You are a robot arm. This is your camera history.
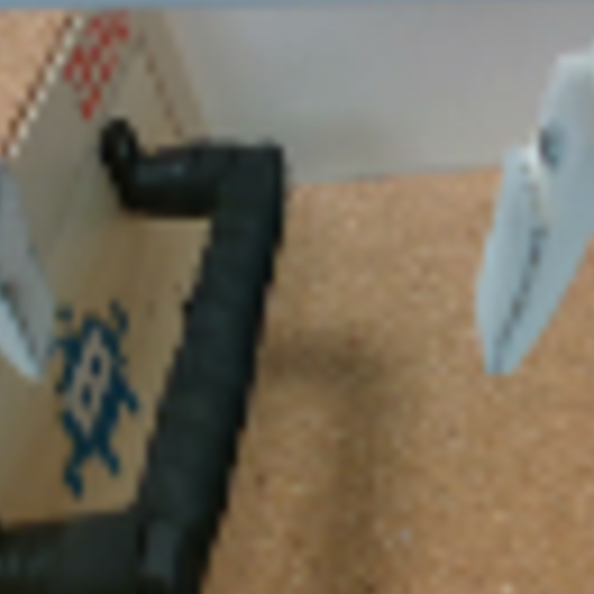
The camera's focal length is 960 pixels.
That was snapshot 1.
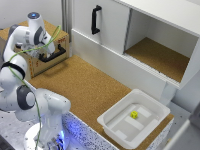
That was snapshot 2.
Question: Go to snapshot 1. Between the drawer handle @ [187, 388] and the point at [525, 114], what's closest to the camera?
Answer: the drawer handle @ [187, 388]

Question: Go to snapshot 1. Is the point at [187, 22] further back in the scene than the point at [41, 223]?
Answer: yes

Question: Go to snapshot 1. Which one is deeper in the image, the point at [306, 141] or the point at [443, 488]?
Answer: the point at [306, 141]

